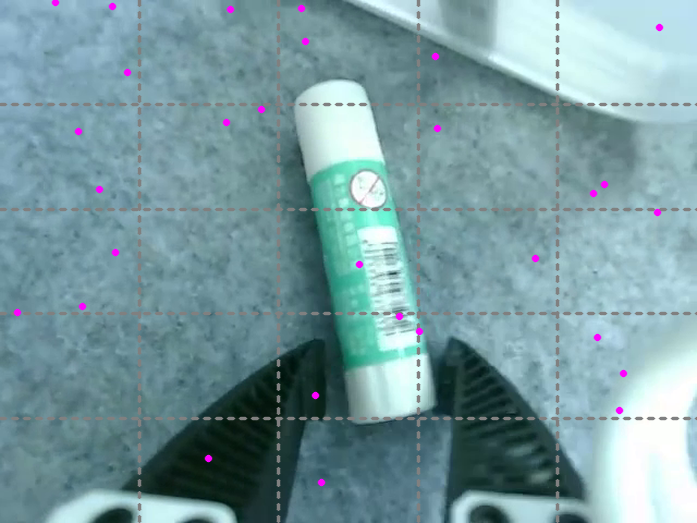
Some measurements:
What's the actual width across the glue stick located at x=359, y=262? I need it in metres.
0.020

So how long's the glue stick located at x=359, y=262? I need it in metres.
0.085

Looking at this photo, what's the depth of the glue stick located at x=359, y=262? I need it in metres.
0.116

